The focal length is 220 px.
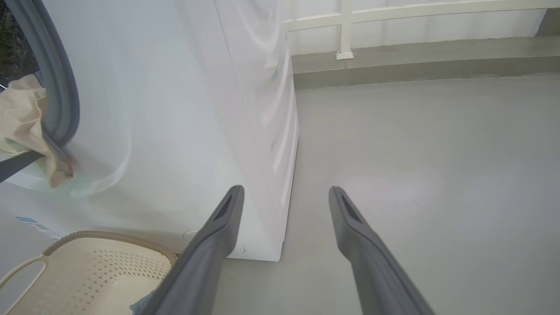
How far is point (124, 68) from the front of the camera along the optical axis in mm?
169

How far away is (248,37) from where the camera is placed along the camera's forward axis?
24.6 cm

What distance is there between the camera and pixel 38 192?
33.6cm

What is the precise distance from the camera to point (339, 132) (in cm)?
71.2

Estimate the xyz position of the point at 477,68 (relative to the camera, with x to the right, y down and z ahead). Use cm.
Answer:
(78.2, -41.5, 82.0)

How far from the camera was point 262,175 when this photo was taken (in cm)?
30.5

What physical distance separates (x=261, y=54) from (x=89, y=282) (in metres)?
0.544

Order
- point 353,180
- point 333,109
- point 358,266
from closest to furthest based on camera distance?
point 358,266
point 353,180
point 333,109

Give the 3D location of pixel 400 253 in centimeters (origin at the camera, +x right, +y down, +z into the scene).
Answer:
(22.7, 15.3, 40.3)

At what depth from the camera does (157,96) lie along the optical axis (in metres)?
0.182

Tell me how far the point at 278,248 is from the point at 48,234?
1.844ft

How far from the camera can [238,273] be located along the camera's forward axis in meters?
0.428

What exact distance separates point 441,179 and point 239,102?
526 millimetres

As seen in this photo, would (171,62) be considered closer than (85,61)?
Yes

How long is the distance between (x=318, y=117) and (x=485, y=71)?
2.308 feet

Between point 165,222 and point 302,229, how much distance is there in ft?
0.892

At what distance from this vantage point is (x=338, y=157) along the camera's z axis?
62.7 cm

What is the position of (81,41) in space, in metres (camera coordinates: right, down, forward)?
(-0.171, -0.113, 0.176)

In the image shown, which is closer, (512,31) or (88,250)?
(88,250)

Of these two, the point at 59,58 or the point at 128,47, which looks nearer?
the point at 128,47

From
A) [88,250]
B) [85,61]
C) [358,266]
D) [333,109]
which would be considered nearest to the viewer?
[358,266]

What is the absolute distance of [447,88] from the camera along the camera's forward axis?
0.805 metres

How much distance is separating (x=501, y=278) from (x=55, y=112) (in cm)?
68.2
